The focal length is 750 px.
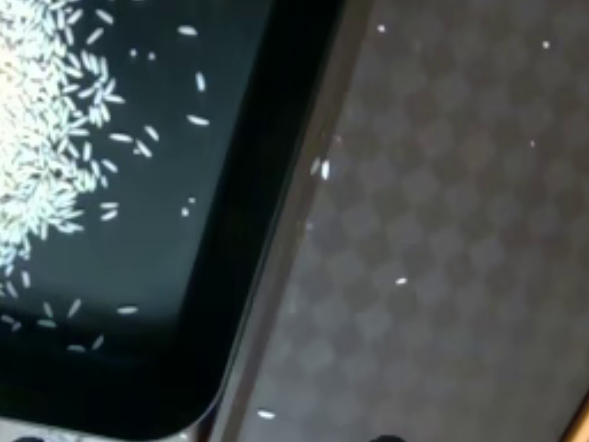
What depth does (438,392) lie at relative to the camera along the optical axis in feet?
0.98

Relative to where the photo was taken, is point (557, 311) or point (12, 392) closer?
point (12, 392)

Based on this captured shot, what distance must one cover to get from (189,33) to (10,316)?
0.11 meters

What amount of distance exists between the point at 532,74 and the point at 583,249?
0.07m

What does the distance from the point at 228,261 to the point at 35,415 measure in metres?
0.08

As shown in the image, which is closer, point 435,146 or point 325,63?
point 325,63

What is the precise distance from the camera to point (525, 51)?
0.28m

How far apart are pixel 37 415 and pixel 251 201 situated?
96 millimetres

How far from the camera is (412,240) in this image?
0.922ft

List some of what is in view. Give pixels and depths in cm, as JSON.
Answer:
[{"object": "black tray", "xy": [242, 5], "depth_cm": 24.4}]

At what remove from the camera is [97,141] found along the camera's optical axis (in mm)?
240

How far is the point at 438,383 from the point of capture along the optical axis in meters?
0.30

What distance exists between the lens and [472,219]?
0.938 feet

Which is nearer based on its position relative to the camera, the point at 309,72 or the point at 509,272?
the point at 309,72

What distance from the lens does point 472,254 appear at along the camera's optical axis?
0.29m

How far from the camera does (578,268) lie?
304 millimetres

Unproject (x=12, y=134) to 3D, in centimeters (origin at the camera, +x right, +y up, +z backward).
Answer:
(-9.1, 2.8, -23.1)

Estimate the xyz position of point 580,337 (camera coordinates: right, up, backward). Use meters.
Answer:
(0.112, -0.046, -0.312)
